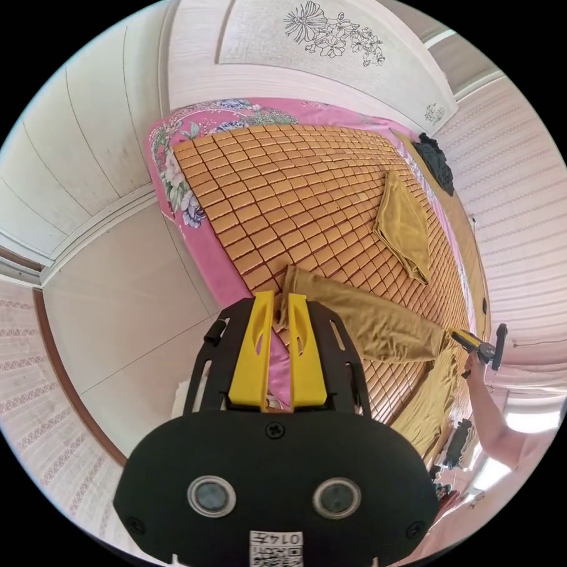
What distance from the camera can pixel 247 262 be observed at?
264 mm

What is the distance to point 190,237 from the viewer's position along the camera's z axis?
0.920ft

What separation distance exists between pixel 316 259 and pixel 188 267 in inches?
25.83

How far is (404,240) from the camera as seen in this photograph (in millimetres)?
413

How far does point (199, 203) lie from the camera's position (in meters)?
0.25

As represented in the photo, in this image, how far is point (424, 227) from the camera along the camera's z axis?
474 mm

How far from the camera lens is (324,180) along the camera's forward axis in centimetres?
35.6

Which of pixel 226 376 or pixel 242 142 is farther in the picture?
pixel 242 142

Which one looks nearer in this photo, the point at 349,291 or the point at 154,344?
the point at 349,291

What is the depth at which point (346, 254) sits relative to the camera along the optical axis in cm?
33.8

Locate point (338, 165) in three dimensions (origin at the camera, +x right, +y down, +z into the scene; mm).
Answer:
(139, -300, 381)

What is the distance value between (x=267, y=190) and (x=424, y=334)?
550 millimetres

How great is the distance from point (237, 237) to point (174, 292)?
24.13 inches

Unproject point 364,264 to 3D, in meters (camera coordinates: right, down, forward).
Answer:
(0.170, -0.041, 0.350)

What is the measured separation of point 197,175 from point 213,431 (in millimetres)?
350

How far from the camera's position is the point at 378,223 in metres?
0.38

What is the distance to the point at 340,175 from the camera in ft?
1.24

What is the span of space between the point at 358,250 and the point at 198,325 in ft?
2.29

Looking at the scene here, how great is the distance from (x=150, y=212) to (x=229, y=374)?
1.00 m

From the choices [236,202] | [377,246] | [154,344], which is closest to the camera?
[236,202]

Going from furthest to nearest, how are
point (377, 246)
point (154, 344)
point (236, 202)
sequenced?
point (154, 344) > point (377, 246) > point (236, 202)

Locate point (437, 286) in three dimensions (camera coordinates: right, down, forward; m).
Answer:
(0.545, 0.004, 0.480)
